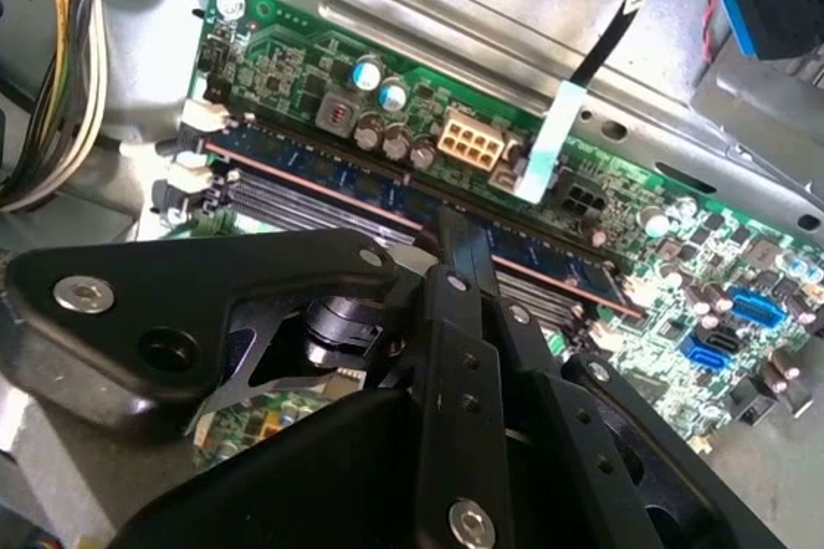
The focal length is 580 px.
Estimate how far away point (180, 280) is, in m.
0.080
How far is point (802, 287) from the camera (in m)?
0.213
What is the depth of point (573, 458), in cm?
8.0
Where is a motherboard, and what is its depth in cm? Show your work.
Position in the image: (636, 268)
Edge pixels: (193, 80), (799, 365)
Apparent size = √((799 - 193)² + (365 - 80)²) = 670 px
Actual size ≈ 24.1 cm
Distance = focal length × actual size / apparent size = 580 × 24.1 / 670 = 20.9 cm
